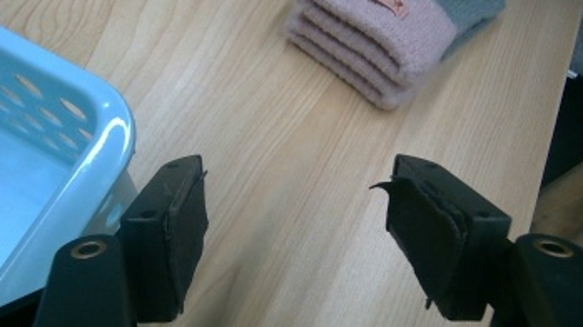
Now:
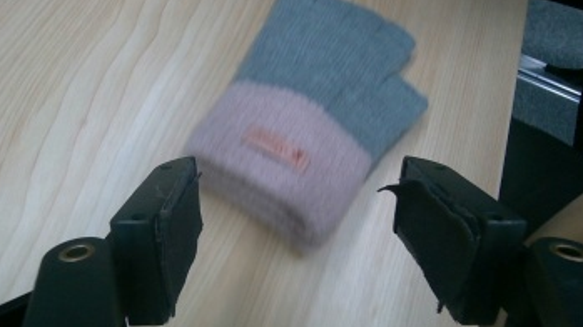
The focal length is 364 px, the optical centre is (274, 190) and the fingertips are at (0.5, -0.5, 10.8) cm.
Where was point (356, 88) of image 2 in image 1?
out of view
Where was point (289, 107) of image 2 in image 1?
out of view
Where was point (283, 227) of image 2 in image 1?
[372, 76]
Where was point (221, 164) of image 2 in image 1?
[331, 1]
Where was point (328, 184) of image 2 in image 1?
[424, 32]
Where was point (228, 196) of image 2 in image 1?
[317, 56]
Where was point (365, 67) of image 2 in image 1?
out of view
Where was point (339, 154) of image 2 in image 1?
[432, 14]
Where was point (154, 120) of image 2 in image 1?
out of view
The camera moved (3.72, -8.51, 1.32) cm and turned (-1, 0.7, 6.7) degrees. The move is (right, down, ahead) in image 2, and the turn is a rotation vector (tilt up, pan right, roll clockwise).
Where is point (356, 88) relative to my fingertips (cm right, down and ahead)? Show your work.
Same point in image 1: out of view, so can't triangulate
Depth by eye ~ 19.9 cm
Right of the camera = (x - centre x) * depth / focal length = (356 - 274) * 19.9 / 364 = 4.5 cm
Down from the camera = (y - centre y) * depth / focal length = (88 - 190) * 19.9 / 364 = -5.6 cm
From the fingertips = (right, down, depth) - fingertips = (4.5, -5.6, 19.9) - (0.5, -0.5, 10.8) = (4.0, -5.1, 9.1) cm
Is that point where the fingertips would close? no
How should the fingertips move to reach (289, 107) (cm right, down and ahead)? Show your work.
Same point in image 1: out of view, so can't triangulate
Depth by eye ~ 17.5 cm
Right of the camera = (x - centre x) * depth / focal length = (289 - 274) * 17.5 / 364 = 0.7 cm
Down from the camera = (y - centre y) * depth / focal length = (107 - 190) * 17.5 / 364 = -4.0 cm
From the fingertips = (right, down, depth) - fingertips = (0.7, -4.0, 17.5) - (0.5, -0.5, 10.8) = (0.2, -3.5, 6.7) cm
Is that point where the fingertips would close? no
